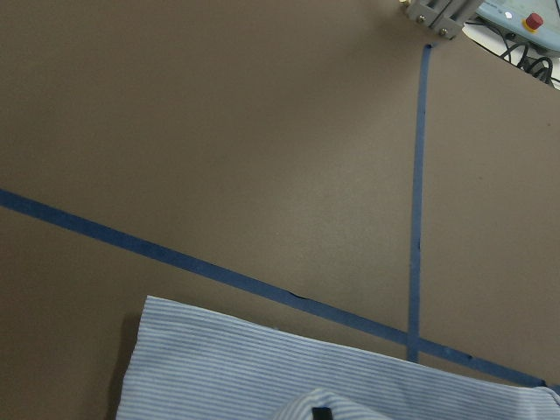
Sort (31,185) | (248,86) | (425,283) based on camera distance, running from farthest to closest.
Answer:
(248,86) > (425,283) > (31,185)

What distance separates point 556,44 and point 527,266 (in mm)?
615

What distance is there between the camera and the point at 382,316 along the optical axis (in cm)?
30.1

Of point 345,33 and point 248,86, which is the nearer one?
point 248,86

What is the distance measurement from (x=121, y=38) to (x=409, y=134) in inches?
10.67

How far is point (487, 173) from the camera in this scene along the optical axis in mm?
418

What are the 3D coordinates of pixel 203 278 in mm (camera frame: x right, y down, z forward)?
(-50, 43, 264)

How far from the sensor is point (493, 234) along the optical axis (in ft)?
1.254

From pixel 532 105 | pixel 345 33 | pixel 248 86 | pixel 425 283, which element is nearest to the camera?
pixel 425 283

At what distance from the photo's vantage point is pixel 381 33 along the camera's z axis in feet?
1.492

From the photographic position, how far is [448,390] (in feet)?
0.922

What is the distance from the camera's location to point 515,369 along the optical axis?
324 mm

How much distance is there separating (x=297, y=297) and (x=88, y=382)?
5.34 inches

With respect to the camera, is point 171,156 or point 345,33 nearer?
point 171,156

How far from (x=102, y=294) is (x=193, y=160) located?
113 millimetres

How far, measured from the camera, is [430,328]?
0.311m

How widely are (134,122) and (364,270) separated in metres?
0.204

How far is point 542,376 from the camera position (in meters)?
0.331

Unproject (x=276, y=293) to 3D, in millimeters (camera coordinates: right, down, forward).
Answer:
(-2, 55, 278)

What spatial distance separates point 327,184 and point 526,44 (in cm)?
68.4

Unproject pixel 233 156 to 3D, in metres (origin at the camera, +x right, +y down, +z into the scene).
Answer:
(-0.036, -0.043, 0.314)

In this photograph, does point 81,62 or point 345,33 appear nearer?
point 81,62

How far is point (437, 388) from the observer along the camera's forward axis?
0.280 m
